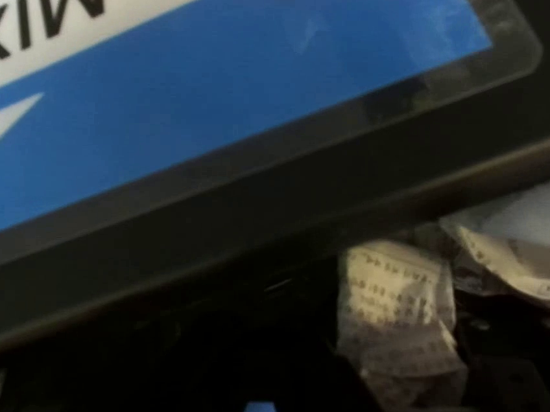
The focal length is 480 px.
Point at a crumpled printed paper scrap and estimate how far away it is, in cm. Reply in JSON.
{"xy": [401, 304], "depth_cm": 11.5}
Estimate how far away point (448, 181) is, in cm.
8.4
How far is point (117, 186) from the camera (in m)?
0.099
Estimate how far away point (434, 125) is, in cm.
8.6
